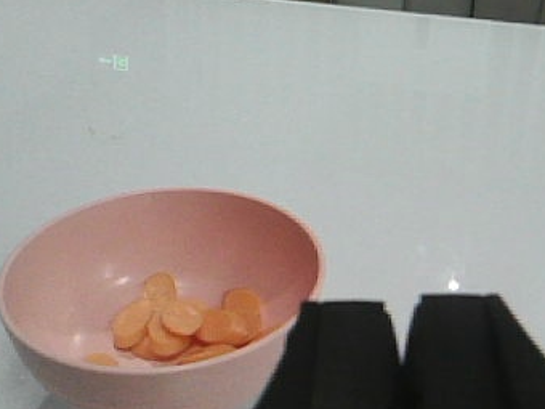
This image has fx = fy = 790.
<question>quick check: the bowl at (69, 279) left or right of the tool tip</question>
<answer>Left</answer>
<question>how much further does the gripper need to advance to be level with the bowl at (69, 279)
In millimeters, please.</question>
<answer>217 mm</answer>
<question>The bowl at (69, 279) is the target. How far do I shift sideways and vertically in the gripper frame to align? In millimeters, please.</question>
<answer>147 mm to the left, 115 mm down</answer>
